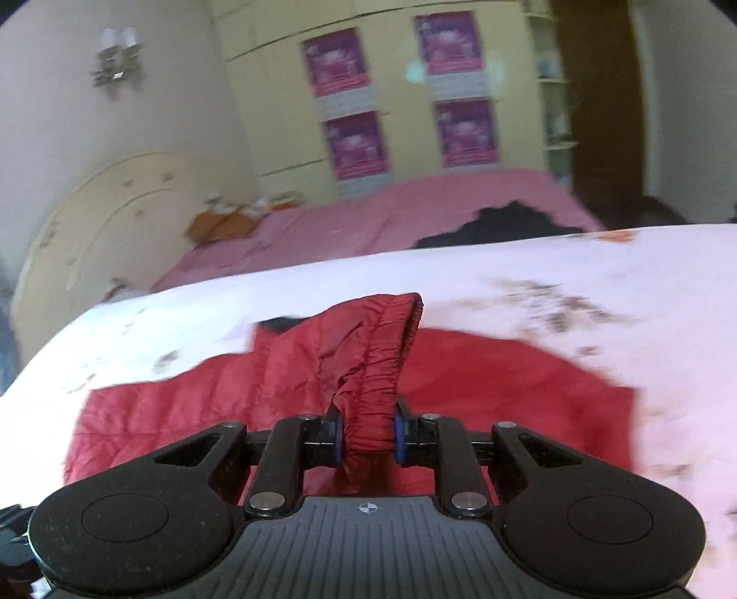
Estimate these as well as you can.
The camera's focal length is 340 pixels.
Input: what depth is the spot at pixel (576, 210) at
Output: The spot at pixel (576, 210) sits about 42.3 inches away.
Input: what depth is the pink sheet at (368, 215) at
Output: The pink sheet at (368, 215) sits about 57.2 inches away.
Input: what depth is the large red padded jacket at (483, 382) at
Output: The large red padded jacket at (483, 382) sits about 10.9 inches away.
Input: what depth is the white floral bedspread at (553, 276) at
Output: The white floral bedspread at (553, 276) sits about 15.5 inches away.
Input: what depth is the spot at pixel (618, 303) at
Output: The spot at pixel (618, 303) sits about 12.7 inches away.
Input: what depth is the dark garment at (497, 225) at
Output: The dark garment at (497, 225) sits about 36.5 inches away.
